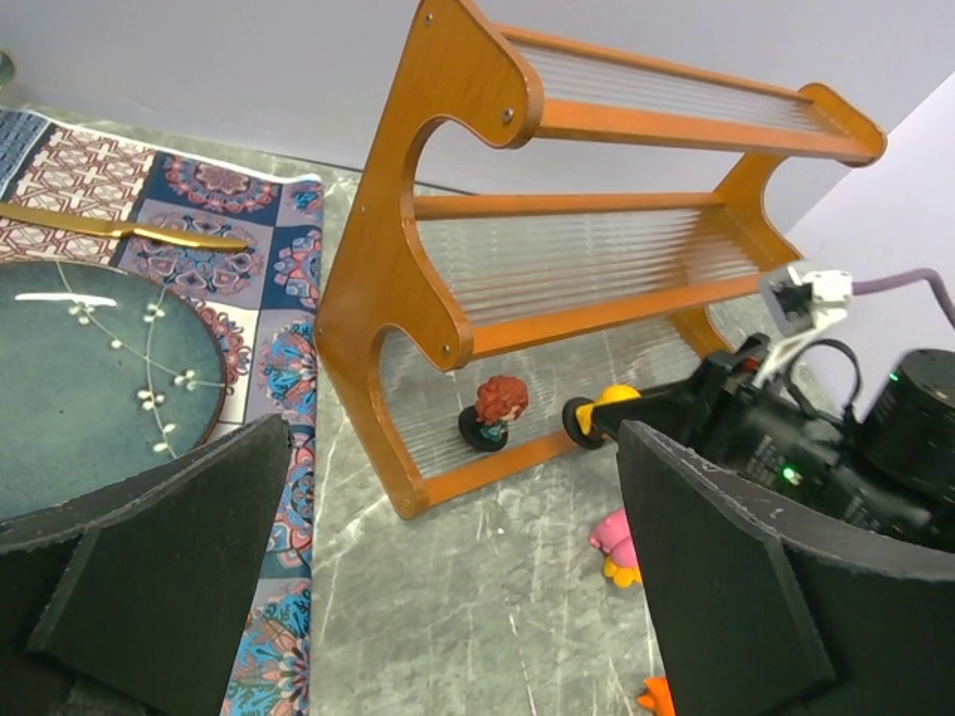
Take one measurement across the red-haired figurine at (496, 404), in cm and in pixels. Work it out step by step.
True span ~ 6.7 cm
Edge pixels: (473, 445), (513, 377)
Span in pixels = sqrt((513 - 473)**2 + (445 - 377)**2) = 79 px
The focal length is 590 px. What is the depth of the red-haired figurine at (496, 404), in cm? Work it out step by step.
Distance from the camera = focal length * true span / span in pixels = 590 * 6.7 / 79 = 50.0 cm
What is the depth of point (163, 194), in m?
0.550
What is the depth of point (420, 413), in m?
0.518
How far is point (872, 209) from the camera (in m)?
0.845
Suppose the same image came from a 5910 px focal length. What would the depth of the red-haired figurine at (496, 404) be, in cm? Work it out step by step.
Distance from the camera = focal length * true span / span in pixels = 5910 * 6.7 / 79 = 501.2 cm
